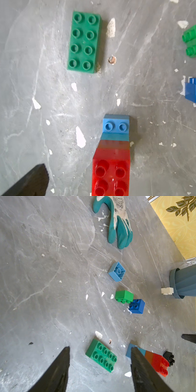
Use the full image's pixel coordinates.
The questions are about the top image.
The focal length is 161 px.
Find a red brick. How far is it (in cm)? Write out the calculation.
Pixel: (110, 178)
Endpoints: (92, 172), (129, 174)
Apparent size = sqrt((129 - 92)**2 + (174 - 172)**2) = 37 px
Real size ~ 3.0 cm
Depth = focal length * real size / apparent size = 161 * 3.0 / 37 = 13.1 cm
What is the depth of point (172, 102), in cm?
20.6
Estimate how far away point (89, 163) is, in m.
0.213
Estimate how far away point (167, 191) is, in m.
0.214
